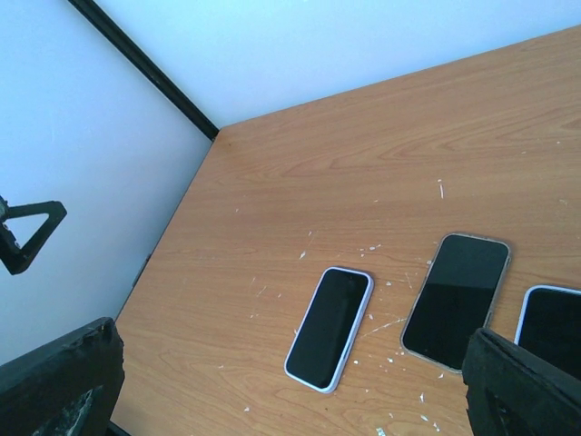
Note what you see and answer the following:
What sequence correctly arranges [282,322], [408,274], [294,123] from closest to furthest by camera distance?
[408,274], [282,322], [294,123]

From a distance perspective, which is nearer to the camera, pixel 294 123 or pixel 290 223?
pixel 290 223

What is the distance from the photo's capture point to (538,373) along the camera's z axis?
67 mm

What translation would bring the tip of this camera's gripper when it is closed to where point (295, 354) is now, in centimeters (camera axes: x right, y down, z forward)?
(0.5, 14.2, 35.2)

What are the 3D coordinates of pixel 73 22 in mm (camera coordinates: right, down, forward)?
(-471, -421, 761)

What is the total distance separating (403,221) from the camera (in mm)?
479

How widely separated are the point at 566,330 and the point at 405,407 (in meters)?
0.163

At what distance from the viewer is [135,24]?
78.1 centimetres

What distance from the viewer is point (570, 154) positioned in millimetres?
402

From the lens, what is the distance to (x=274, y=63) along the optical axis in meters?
0.745

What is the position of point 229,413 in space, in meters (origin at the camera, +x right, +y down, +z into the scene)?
(-0.080, 0.260, 0.465)

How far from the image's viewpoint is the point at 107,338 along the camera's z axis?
88 millimetres

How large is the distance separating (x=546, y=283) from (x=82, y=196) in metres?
0.829

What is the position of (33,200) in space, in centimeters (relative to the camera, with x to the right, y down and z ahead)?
(-51.0, -3.2, 69.7)

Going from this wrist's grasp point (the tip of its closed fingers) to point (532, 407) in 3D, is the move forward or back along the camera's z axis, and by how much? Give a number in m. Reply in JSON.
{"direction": "back", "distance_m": 0.028}

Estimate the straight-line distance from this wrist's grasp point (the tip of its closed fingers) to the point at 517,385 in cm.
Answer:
5.1

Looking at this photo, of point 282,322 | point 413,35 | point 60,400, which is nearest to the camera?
point 60,400

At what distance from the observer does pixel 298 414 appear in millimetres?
413

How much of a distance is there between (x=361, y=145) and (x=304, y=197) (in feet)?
0.435

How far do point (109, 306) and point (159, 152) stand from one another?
39.3cm

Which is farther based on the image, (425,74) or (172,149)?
(172,149)

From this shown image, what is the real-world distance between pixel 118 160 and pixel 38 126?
168 mm

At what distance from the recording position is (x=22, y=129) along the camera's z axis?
2.252ft

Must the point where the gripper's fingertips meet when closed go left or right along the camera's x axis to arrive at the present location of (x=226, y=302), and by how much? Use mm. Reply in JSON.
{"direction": "left", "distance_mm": 106}

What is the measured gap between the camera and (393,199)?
1.673 feet

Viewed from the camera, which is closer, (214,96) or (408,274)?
(408,274)

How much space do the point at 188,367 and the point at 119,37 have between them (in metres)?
0.740
